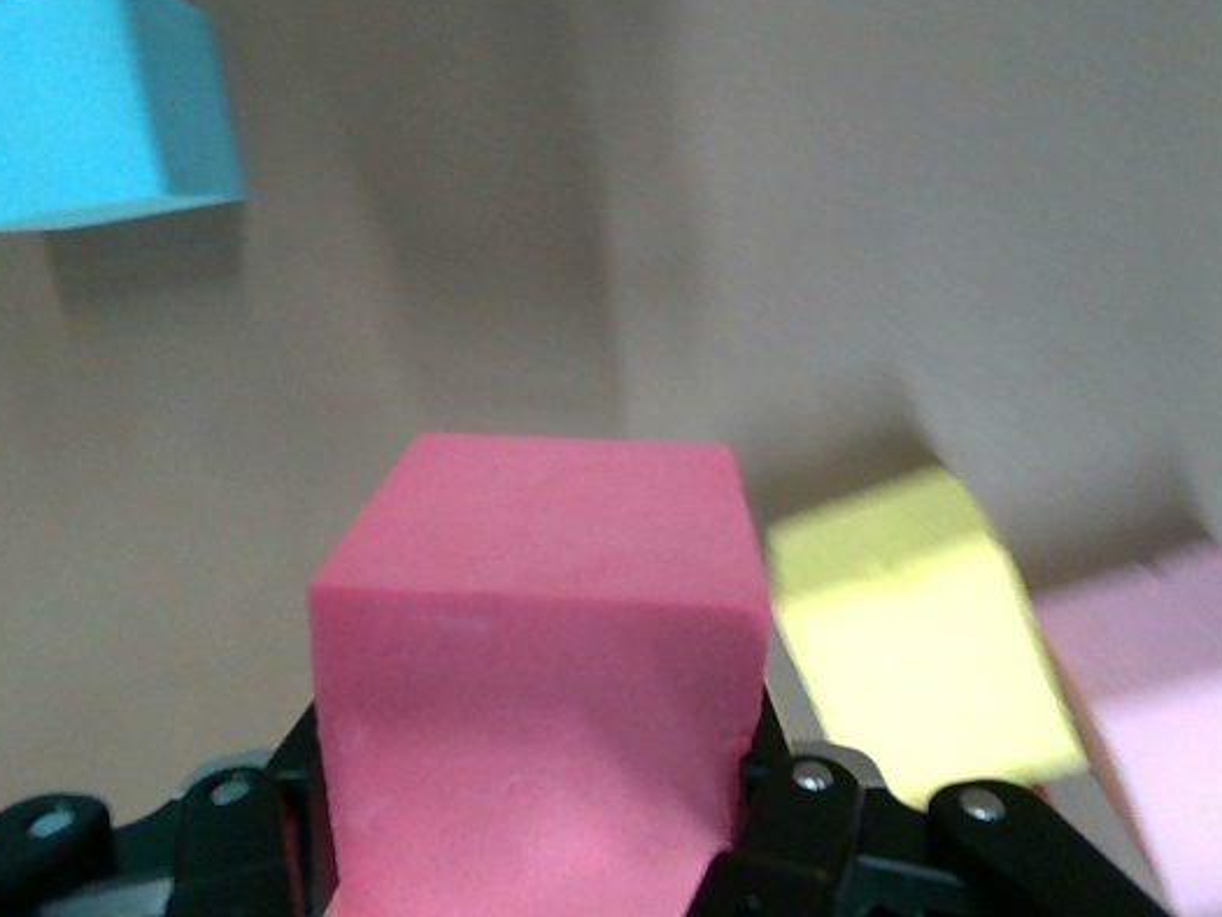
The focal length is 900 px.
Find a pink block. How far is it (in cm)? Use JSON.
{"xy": [538, 608], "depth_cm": 11.2}
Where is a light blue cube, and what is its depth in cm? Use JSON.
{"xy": [68, 108], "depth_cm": 23.1}
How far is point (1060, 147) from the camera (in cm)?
25.6
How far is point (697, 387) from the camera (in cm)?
28.2
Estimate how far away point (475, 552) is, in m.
0.124
